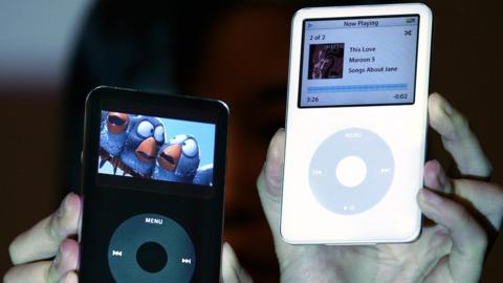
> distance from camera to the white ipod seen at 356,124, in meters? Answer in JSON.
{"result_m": 0.685}
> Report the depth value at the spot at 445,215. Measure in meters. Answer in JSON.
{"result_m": 0.662}
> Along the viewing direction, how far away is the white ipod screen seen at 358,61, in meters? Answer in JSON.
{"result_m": 0.689}
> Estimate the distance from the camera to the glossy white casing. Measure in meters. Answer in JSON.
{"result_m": 0.684}
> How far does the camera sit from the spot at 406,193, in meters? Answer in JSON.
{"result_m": 0.671}
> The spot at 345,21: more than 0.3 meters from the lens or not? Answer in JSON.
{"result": true}
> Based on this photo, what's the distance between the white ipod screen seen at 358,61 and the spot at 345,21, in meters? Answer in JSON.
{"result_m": 0.019}
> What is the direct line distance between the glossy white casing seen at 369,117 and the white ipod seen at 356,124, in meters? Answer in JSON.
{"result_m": 0.006}
